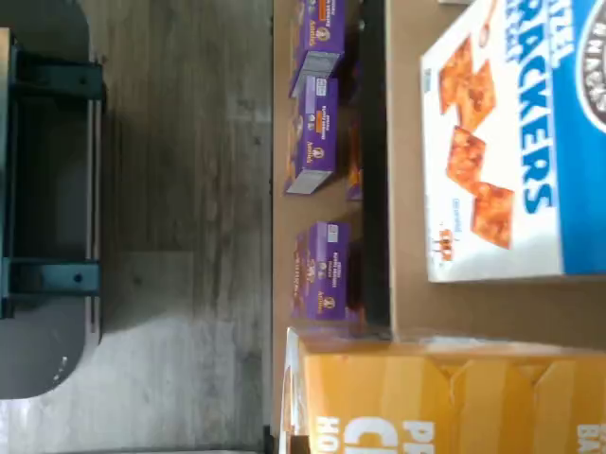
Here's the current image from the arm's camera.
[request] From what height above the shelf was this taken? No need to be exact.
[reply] The camera is 33 cm above the shelf.
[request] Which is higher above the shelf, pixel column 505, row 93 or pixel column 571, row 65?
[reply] The one that's higher is pixel column 571, row 65.
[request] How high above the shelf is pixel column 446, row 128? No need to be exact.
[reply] Relative to the shelf, the height of pixel column 446, row 128 is 4 cm.
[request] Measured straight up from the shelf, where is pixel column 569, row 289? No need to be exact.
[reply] Relative to the shelf, the height of pixel column 569, row 289 is 0 cm.
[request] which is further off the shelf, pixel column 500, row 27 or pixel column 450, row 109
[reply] Of pixel column 500, row 27 and pixel column 450, row 109, pixel column 500, row 27 is higher.
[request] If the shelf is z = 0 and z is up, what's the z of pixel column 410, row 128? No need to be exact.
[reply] Measured up from the shelf, pixel column 410, row 128 is at 0 cm.
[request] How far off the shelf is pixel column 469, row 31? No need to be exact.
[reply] Relative to the shelf, the height of pixel column 469, row 31 is 7 cm.
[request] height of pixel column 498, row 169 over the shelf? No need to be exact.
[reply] Measured up from the shelf, pixel column 498, row 169 is at 9 cm.
